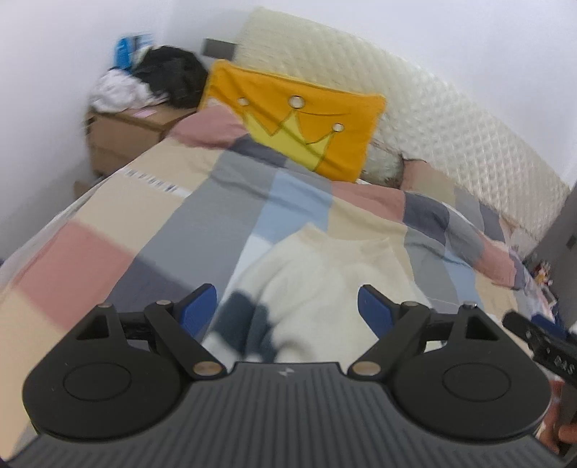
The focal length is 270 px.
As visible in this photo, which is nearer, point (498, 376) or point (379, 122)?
point (498, 376)

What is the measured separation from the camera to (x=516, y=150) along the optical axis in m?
0.872

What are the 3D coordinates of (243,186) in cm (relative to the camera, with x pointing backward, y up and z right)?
(-66.6, 10.0, -11.3)

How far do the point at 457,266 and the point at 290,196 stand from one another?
594 millimetres

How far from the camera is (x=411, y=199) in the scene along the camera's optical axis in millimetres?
817

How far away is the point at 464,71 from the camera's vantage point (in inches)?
32.85

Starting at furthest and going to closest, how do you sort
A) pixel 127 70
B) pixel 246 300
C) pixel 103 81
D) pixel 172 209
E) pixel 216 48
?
pixel 216 48 > pixel 127 70 > pixel 103 81 > pixel 172 209 > pixel 246 300

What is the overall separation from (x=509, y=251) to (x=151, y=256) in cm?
122.8

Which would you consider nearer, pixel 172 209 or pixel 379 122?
pixel 172 209

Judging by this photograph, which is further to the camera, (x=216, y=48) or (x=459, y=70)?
(x=216, y=48)

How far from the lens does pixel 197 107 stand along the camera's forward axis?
0.954m

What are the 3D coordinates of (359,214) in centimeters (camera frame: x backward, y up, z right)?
(-74.4, 3.6, 19.6)

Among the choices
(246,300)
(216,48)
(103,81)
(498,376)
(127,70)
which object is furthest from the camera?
(216,48)

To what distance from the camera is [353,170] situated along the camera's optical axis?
91.0 centimetres

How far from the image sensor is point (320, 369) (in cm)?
6.1

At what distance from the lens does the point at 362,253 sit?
0.641m

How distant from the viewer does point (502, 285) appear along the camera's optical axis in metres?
0.776

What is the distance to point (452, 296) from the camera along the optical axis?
2.079 ft

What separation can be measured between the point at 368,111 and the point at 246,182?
1.677ft

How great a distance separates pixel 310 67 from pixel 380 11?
1.343 ft

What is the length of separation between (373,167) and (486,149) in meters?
0.539

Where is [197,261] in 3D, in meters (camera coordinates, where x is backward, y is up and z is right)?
(-0.459, -0.062, -0.161)

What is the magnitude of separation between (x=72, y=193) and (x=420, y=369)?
1331 millimetres
